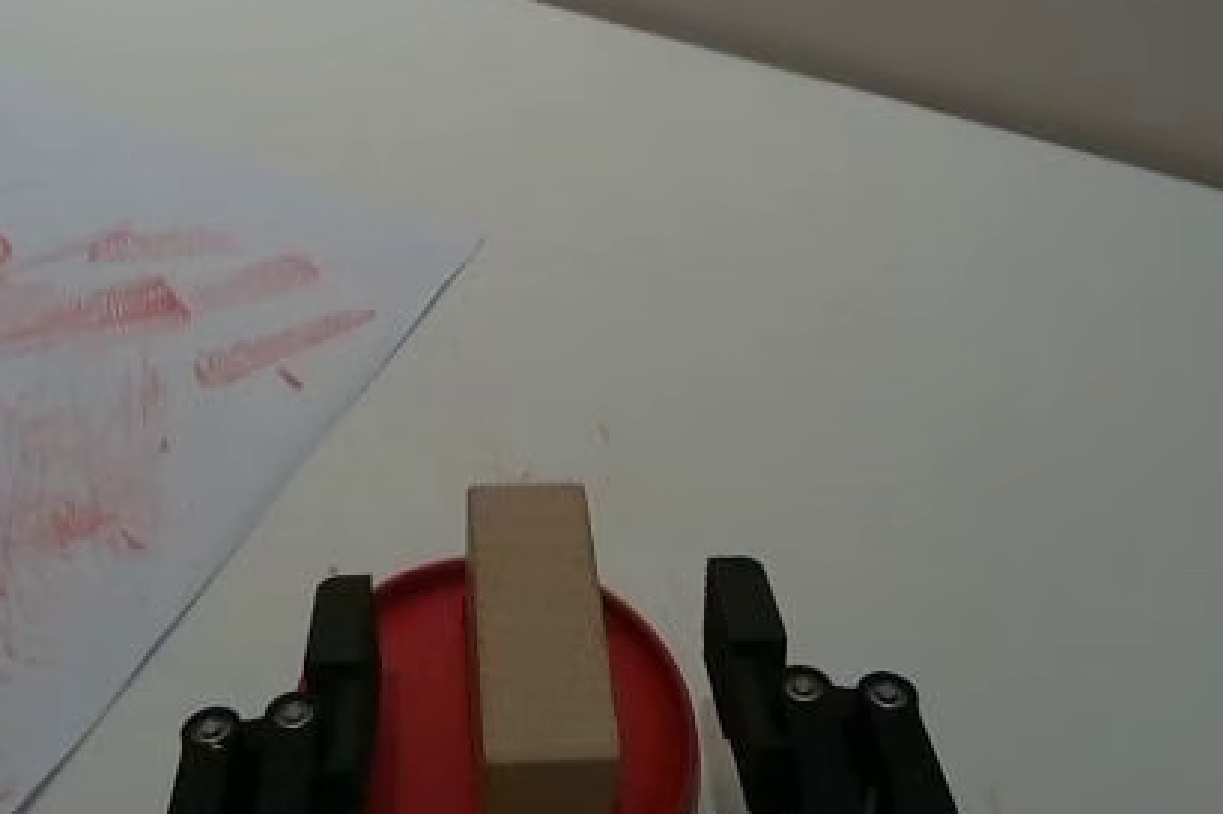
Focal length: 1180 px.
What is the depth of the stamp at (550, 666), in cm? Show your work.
Real size ~ 1.7 cm
Opposite edges: (475, 671), (606, 664)
Size in pixels = sqrt((606 - 475)**2 + (671 - 664)**2) = 131 px
Depth = focal length * real size / size in pixels = 1180 * 1.7 / 131 = 15.3 cm
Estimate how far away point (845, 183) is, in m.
0.325
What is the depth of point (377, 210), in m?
0.309
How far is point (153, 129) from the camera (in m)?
0.327
